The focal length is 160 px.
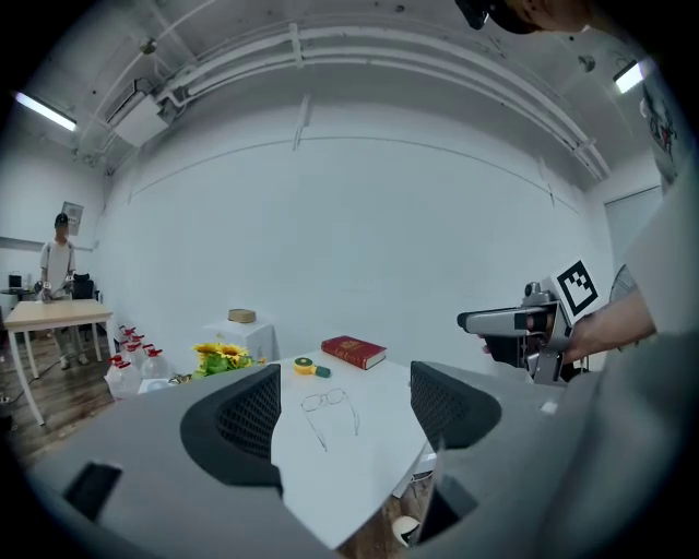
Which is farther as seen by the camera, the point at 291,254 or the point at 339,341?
the point at 291,254

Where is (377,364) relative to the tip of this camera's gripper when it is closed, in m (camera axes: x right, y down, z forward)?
(0.120, 0.329, 0.606)

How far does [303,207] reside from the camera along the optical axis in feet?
3.39

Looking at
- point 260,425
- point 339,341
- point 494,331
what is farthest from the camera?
point 339,341

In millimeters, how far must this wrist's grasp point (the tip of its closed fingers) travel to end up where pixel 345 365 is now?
664

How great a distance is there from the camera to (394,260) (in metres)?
1.01

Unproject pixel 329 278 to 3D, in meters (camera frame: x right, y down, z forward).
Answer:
(-0.126, -0.019, 1.017)

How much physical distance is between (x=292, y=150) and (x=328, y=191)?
1.691ft

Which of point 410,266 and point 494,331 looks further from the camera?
point 410,266

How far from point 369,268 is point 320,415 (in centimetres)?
80.8

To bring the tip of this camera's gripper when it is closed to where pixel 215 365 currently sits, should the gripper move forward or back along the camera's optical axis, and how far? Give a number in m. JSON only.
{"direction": "forward", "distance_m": 0.240}

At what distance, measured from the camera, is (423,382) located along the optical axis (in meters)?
0.07

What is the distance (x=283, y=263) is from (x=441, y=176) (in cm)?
130.6

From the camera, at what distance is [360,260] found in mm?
1017

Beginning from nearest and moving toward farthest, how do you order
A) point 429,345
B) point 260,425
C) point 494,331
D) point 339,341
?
point 260,425
point 494,331
point 339,341
point 429,345

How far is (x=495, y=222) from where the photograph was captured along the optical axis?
100.6 cm

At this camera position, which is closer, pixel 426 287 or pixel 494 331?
pixel 494 331

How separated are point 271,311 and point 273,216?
25.46 inches

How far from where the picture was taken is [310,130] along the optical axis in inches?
41.42

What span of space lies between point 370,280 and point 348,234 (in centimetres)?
32.2

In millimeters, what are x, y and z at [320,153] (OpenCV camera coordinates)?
(-217, -963, 1043)

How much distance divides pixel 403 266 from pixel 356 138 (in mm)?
1061

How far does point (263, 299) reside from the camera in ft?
3.35

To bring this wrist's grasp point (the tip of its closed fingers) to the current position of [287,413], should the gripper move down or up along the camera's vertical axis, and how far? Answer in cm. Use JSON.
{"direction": "down", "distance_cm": 30.8}

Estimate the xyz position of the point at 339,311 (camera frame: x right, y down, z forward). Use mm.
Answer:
(-65, 184, 1010)

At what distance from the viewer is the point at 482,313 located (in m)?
0.18

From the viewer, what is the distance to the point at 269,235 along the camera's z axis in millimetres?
1034
